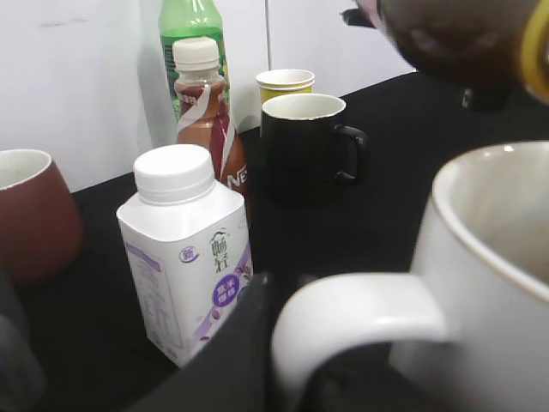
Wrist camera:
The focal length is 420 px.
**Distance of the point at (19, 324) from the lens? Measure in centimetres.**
~22.9 cm

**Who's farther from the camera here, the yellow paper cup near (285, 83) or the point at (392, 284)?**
The yellow paper cup near (285, 83)

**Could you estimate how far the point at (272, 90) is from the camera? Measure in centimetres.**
~49.1 cm

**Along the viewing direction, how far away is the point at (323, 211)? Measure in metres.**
~0.380 m

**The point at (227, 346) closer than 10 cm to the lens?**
Yes

